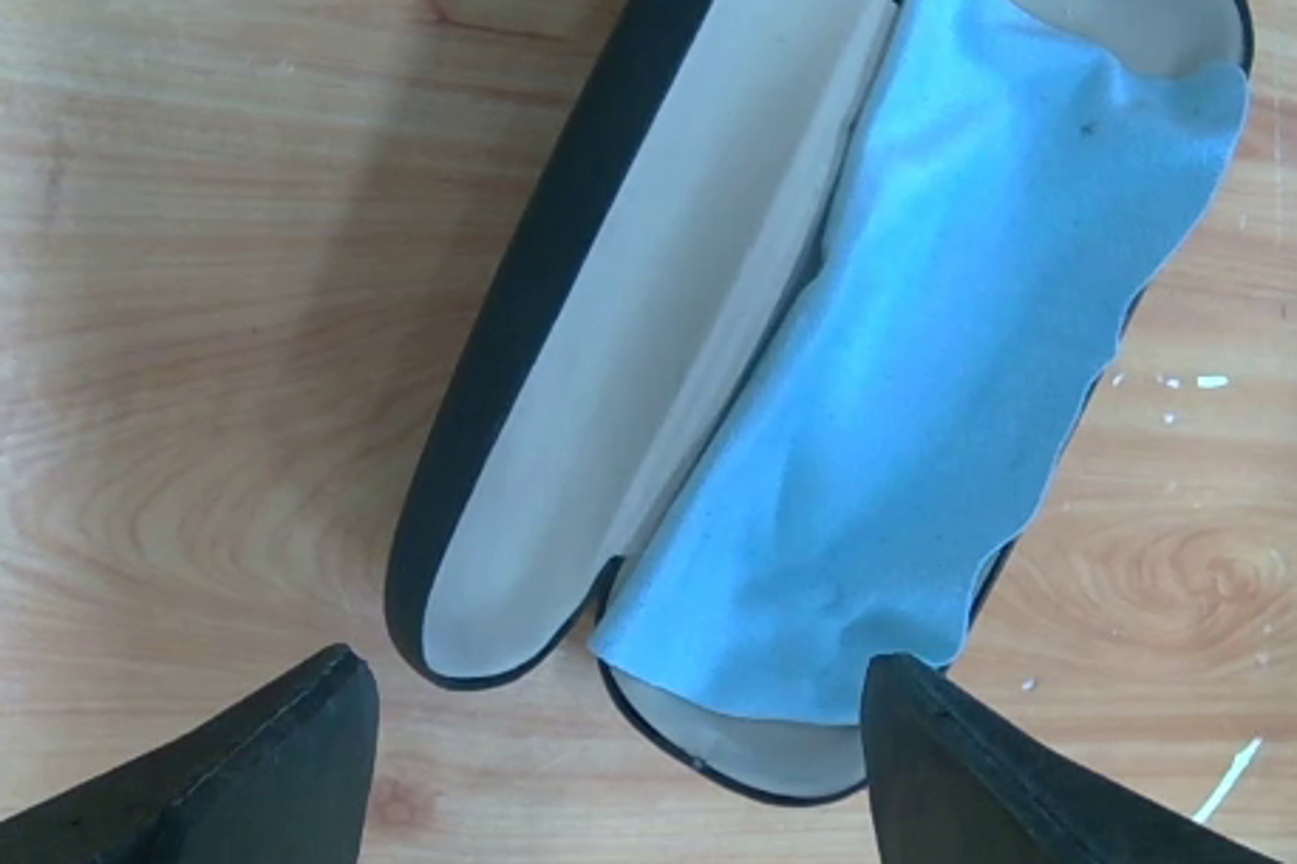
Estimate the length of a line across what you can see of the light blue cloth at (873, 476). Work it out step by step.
True size ≈ 13.0 cm
Opposite edges: (757, 717), (1086, 39)
Size in pixels = sqrt((1086 - 757)^2 + (717 - 39)^2) = 754 px
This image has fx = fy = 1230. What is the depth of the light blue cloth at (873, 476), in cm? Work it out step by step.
Distance = focal length * true size / size in pixels = 1230 * 13.0 / 754 = 21.2 cm
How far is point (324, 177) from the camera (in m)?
0.196
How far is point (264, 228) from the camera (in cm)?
19.5
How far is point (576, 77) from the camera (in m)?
0.206
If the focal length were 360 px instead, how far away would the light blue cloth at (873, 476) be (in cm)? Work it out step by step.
Distance = focal length * true size / size in pixels = 360 * 13.0 / 754 = 6.2 cm
